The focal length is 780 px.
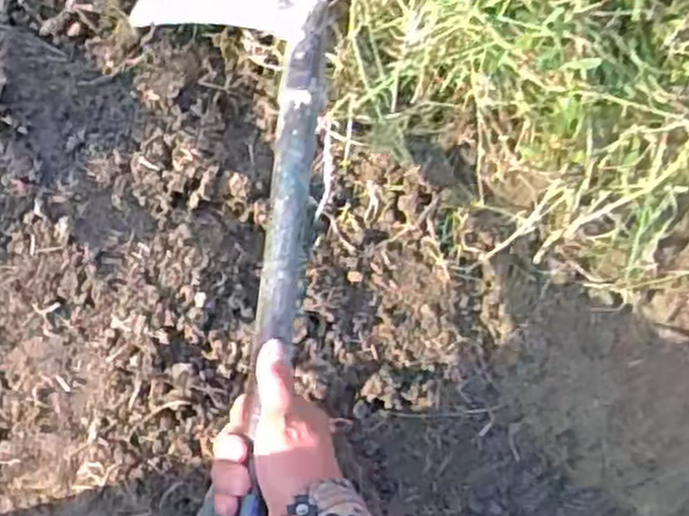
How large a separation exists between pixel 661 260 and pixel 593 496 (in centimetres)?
21.6

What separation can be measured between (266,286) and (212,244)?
0.107 m

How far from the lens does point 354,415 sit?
2.037 ft

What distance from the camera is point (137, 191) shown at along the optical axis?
0.586 m

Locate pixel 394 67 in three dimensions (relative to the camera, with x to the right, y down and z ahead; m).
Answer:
(0.031, -0.143, 0.612)

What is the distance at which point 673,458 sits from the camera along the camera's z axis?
0.722 metres

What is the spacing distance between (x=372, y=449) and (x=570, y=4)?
0.345 m

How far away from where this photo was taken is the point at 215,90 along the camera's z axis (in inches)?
25.49

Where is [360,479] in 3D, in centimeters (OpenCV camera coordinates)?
(0.7, 16.7, 59.4)

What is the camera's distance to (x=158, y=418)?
1.753ft

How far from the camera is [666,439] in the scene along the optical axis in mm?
726

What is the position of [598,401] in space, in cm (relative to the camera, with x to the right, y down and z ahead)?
(21.0, 12.6, 73.0)

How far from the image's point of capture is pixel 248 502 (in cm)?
45.0

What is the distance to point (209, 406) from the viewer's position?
555 millimetres

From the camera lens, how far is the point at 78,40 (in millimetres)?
620
